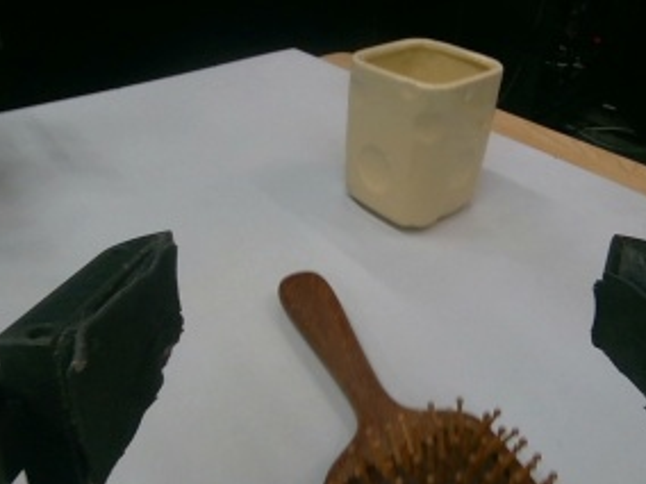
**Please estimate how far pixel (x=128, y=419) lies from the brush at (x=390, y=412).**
Somewhere around 6.6 in.

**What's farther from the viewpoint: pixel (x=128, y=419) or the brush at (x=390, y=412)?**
Probably the brush at (x=390, y=412).

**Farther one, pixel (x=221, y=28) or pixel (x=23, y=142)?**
Pixel (x=221, y=28) lies farther out.

